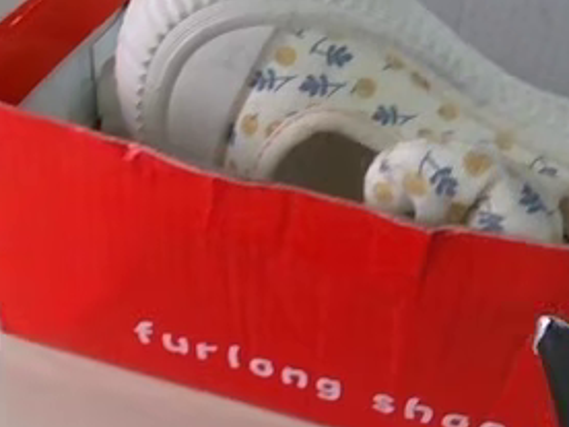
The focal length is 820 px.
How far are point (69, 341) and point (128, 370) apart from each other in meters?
0.018

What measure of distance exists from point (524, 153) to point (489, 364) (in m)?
0.053

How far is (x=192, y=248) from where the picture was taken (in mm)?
181

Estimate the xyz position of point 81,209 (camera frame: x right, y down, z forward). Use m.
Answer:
(-0.047, -0.001, 0.186)

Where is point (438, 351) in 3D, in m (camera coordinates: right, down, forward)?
(0.033, 0.030, 0.179)

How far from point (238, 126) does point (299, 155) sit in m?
0.018

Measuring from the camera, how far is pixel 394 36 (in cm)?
21.2

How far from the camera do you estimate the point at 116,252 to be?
190 millimetres

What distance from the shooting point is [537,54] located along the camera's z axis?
0.983ft

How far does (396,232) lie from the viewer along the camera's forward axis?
16.1 centimetres

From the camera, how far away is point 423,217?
18.1 centimetres

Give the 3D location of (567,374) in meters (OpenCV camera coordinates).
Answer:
(0.034, 0.019, 0.099)

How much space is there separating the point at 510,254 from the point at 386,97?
0.057 m

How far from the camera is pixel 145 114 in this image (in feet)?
0.700

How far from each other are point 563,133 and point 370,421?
0.281 feet

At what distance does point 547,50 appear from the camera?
0.978 ft

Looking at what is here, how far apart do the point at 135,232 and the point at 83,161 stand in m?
0.020

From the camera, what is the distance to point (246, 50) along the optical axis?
205 millimetres
